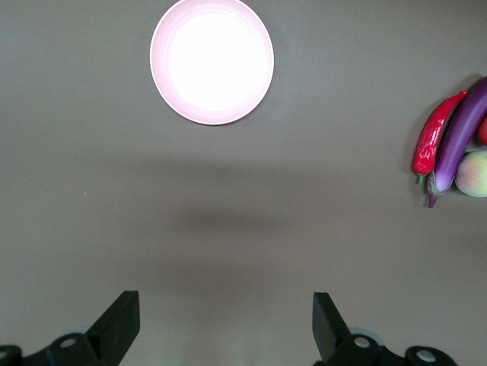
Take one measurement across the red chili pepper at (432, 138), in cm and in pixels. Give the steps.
Real size: about 14.3 cm
Edges: (417, 173), (452, 96)
Size in pixels = sqrt((452 - 417)^2 + (173 - 96)^2) = 85 px
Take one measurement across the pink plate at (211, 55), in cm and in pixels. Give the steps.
Real size: about 19.7 cm
Edges: (151, 62), (273, 62)
Size in pixels = 273 - 151 = 122 px
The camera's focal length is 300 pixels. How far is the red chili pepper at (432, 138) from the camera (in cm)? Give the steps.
Depth = focal length * real size / size in pixels = 300 * 14.3 / 85 = 50.5 cm
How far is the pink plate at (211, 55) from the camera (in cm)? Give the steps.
Depth = focal length * real size / size in pixels = 300 * 19.7 / 122 = 48.4 cm
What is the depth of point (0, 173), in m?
0.53
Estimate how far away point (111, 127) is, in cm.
51.3
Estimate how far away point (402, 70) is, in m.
0.51
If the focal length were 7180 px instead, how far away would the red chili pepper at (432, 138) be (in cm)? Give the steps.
Depth = focal length * real size / size in pixels = 7180 * 14.3 / 85 = 1207.9 cm
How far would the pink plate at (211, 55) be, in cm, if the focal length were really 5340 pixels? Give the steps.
Depth = focal length * real size / size in pixels = 5340 * 19.7 / 122 = 862.3 cm
